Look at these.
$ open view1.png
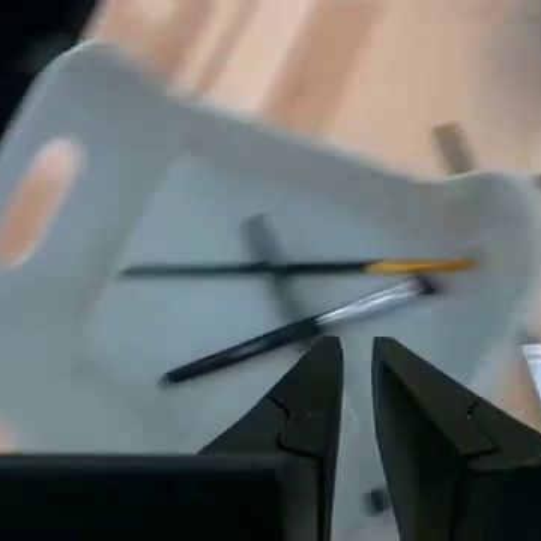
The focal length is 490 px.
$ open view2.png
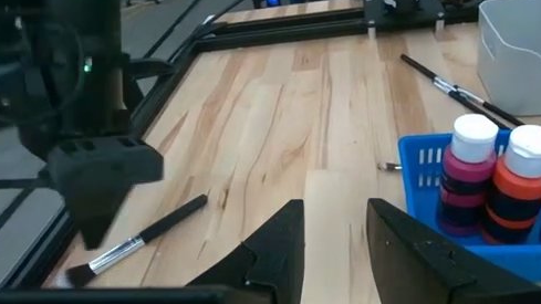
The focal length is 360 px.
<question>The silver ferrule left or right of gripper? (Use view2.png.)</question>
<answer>left</answer>
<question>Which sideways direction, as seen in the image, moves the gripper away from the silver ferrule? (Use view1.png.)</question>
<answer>left</answer>
